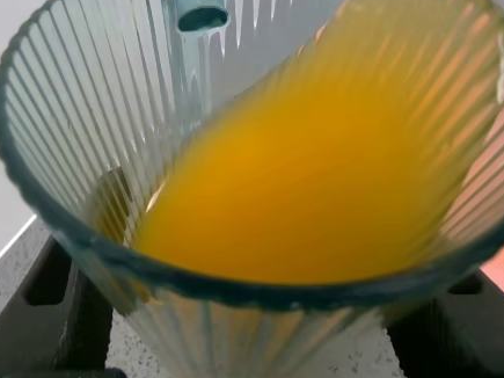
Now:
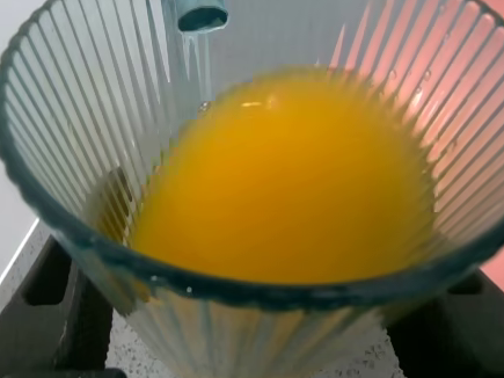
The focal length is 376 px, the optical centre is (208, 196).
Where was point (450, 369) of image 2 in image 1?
on the gripper
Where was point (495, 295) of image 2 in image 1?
on the gripper
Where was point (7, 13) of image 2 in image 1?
out of view
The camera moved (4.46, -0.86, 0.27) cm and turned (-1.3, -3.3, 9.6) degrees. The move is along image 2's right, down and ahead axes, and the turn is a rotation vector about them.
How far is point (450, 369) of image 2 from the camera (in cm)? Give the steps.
Same point in image 1: it moves with the camera, so can't triangulate
Depth by eye ≈ 6.8 cm
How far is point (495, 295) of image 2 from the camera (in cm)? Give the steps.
Same point in image 1: it moves with the camera, so can't triangulate
Depth by eye ≈ 7.2 cm
